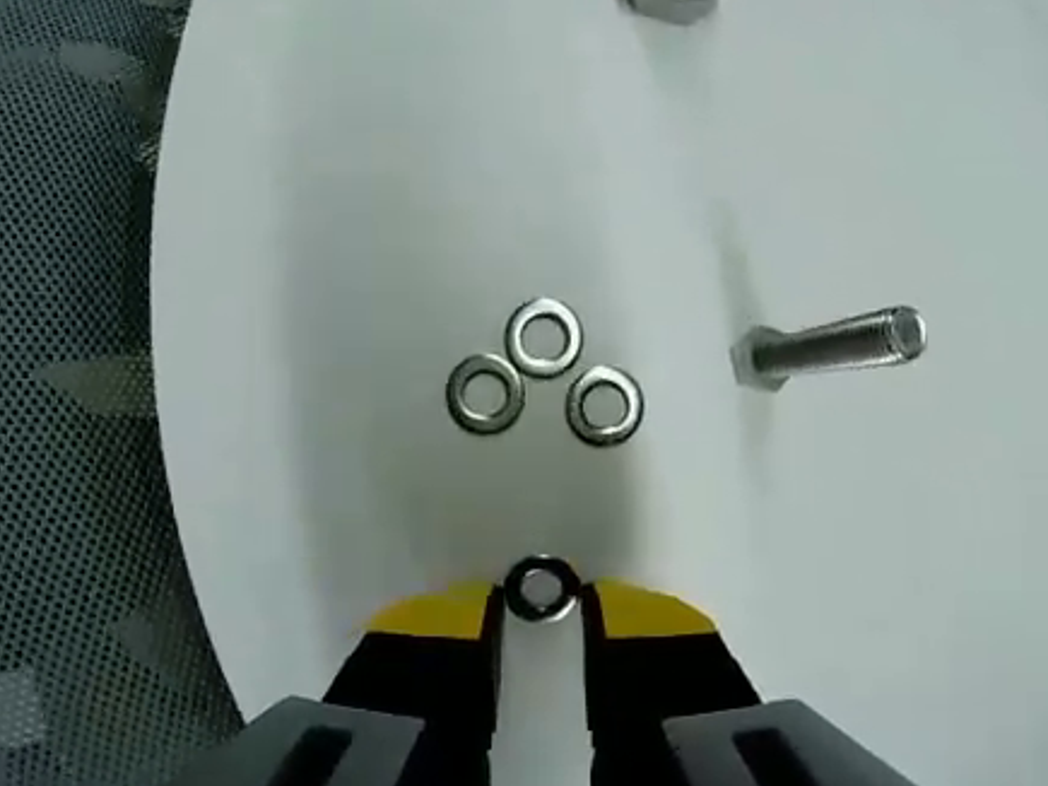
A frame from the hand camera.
Operator: Quick one: the washer at (x=543, y=309) or the small bolt at (x=885, y=338), which is farther out from the camera? Tell me briefly.
Robot: The washer is further away.
Operator: Is the washer at (x=543, y=309) small enough across to fit a 4 cm opening? True or false?
Robot: true
Operator: Taking depth into account, what's the distance between the small bolt at (x=885, y=338) and the washer at (x=543, y=309), in cm? Tell me briefly.
Robot: Best guess: 8.1 cm.
